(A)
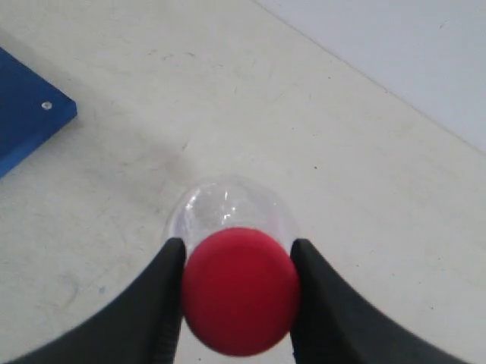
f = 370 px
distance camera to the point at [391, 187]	39.4cm.
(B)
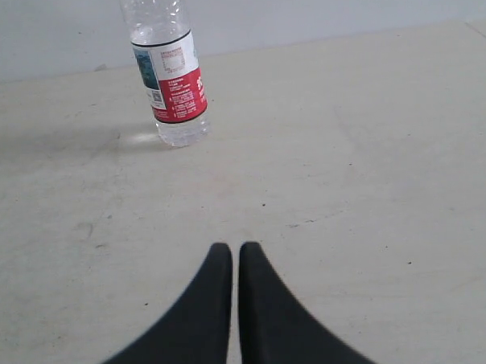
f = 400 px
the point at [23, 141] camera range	50.6cm.
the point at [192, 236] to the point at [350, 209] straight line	13.9cm.
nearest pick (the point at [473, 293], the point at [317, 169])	The point at [473, 293].
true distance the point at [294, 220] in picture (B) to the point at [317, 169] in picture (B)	7.1cm.
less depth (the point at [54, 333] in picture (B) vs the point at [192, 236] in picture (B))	The point at [54, 333] in picture (B).
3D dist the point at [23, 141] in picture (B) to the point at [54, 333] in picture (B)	30.5cm.
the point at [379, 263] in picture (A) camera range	35.3cm.
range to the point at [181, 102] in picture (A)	37.1cm.
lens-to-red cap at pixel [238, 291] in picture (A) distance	8.6cm.
